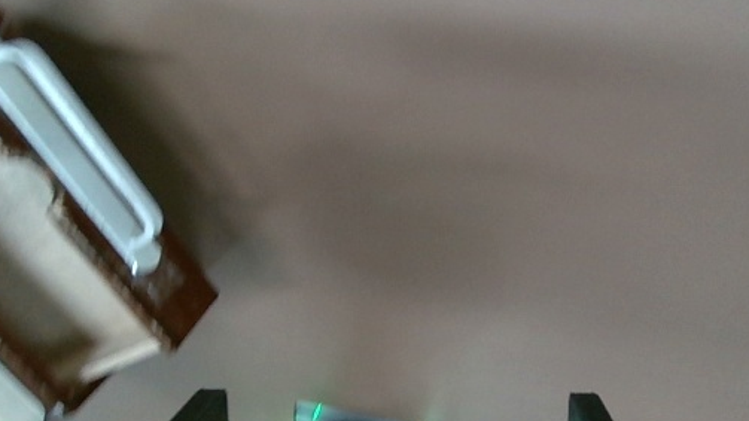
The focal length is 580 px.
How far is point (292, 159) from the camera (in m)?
0.577
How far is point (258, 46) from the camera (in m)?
0.527
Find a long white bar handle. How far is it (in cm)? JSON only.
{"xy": [60, 143], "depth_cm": 41.8}
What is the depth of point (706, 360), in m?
0.615
